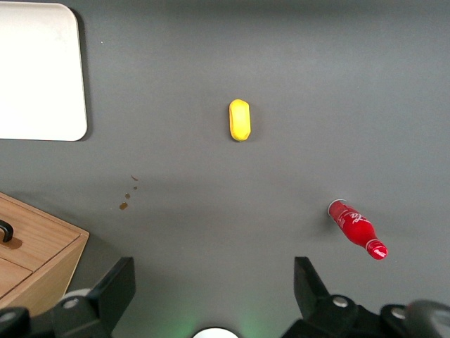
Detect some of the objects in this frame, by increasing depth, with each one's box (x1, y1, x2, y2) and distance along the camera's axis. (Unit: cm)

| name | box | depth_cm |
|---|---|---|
| wooden drawer box | [0, 193, 89, 315] | 49.5 |
| red coca-cola bottle | [328, 199, 388, 260] | 49.7 |
| yellow block | [229, 99, 251, 142] | 52.7 |
| white tray | [0, 1, 87, 141] | 56.8 |

